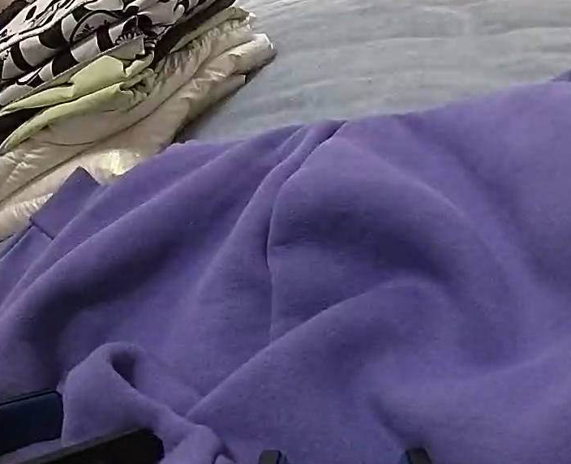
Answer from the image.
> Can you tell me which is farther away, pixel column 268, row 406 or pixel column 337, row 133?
Pixel column 337, row 133
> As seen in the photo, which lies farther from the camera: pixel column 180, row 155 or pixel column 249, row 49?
Pixel column 249, row 49
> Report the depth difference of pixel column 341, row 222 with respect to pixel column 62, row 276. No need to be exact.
Roughly -34 mm
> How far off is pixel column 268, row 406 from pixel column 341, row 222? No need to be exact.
Roughly 62 mm
